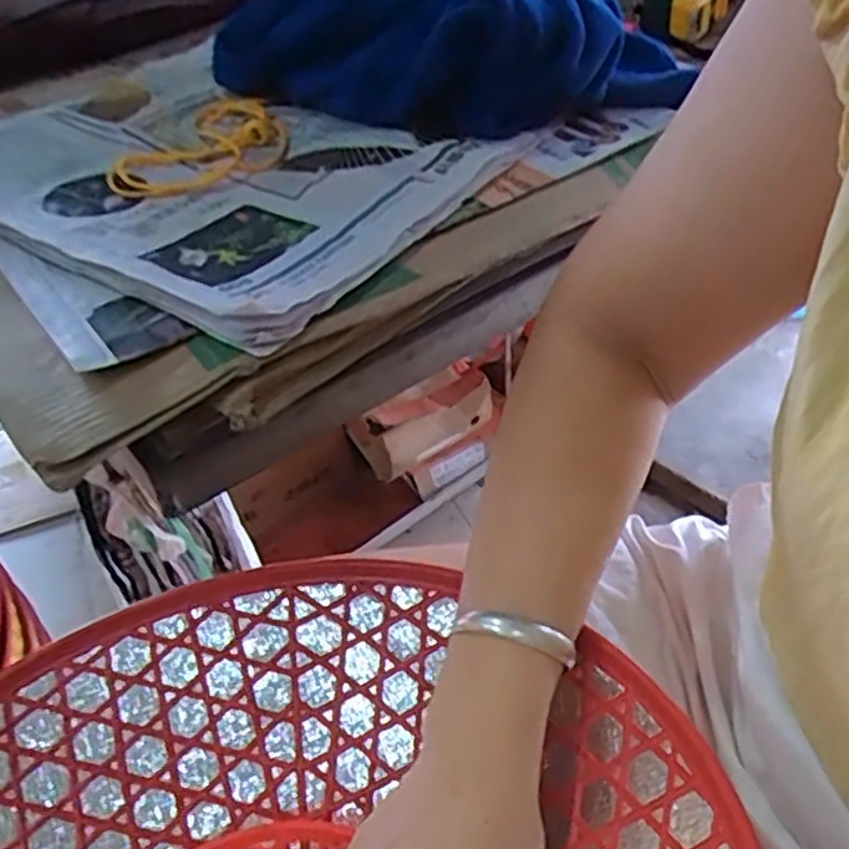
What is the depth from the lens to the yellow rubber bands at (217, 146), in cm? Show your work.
Opposite edges: (106, 181), (283, 123)
Actual span across the line of sight ≈ 10.2 cm
Span in pixels = √((283 − 106)² + (181 − 123)²) = 186 px
Focal length ≈ 780 px
Depth = focal length × actual span / span in pixels = 780 × 10.2 / 186 = 42.8 cm
